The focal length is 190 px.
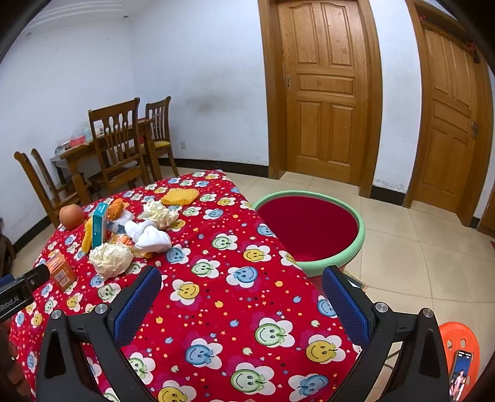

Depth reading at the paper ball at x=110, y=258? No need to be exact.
around 21 cm
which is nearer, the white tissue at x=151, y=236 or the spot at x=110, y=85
the white tissue at x=151, y=236
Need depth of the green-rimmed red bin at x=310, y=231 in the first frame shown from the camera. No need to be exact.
around 49 cm
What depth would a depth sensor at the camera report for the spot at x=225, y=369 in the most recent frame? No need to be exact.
around 13 cm
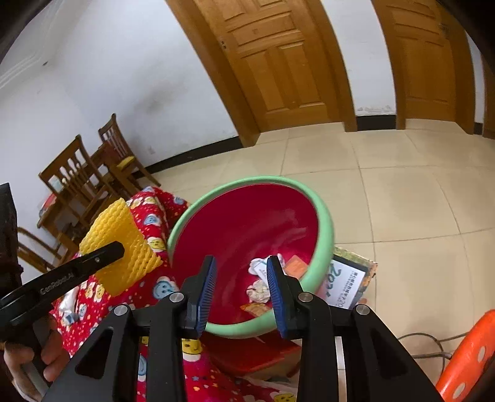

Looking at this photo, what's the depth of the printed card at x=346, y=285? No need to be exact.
around 35 cm
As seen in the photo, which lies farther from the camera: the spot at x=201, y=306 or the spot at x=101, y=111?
the spot at x=101, y=111
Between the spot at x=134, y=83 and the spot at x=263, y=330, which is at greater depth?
the spot at x=134, y=83
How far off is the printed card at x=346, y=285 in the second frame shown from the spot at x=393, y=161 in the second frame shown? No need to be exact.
around 95 cm
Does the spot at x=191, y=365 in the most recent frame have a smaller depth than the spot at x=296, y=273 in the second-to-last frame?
yes
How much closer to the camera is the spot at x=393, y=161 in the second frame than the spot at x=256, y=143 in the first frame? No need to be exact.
89 cm
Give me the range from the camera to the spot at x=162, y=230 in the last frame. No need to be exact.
around 30 cm
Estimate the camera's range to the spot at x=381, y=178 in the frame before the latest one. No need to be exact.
around 128 cm
